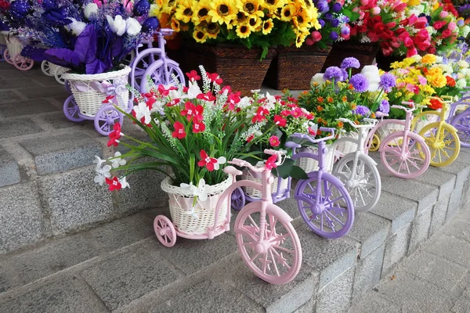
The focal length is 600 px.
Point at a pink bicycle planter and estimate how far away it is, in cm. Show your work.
Location: (249, 228)
Endpoints: (171, 199), (301, 250)
Size in pixels = sqrt((301 - 171)^2 + (250 - 199)^2) = 140 px
True size: about 23.3 cm
Depth = focal length * true size / size in pixels = 600 * 23.3 / 140 = 99.9 cm
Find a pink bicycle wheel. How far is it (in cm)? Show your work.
Location: (272, 246)
Endpoints: (245, 206), (290, 281)
Size in pixels = sqrt((290 - 245)^2 + (281 - 206)^2) = 87 px
True size: about 14.5 cm
Depth = focal length * true size / size in pixels = 600 * 14.5 / 87 = 100.0 cm
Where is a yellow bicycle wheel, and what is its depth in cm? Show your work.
Location: (441, 143)
Endpoints: (432, 123), (450, 163)
Size in pixels = sqrt((450 - 432)^2 + (163 - 123)^2) = 44 px
True size: about 11.3 cm
Depth = focal length * true size / size in pixels = 600 * 11.3 / 44 = 154.1 cm
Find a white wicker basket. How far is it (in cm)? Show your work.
Location: (200, 209)
Endpoints: (169, 206), (228, 209)
Size in pixels = sqrt((228 - 169)^2 + (209 - 206)^2) = 59 px
True size: about 10.4 cm
Depth = focal length * true size / size in pixels = 600 * 10.4 / 59 = 105.8 cm
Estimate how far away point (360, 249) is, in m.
1.126
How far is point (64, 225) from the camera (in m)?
1.122
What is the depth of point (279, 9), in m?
1.425
